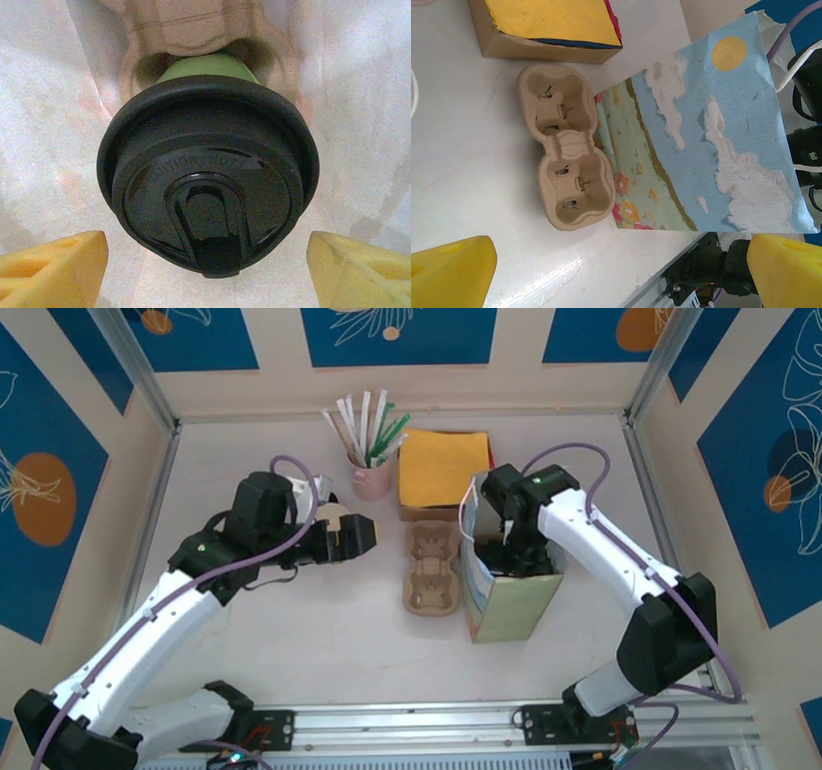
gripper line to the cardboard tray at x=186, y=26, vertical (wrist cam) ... 7 cm up
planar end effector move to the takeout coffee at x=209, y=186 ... 0 cm to the right, 2 cm up
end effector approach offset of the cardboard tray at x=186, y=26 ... 8 cm
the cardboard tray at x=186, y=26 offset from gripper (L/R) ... 1 cm to the left
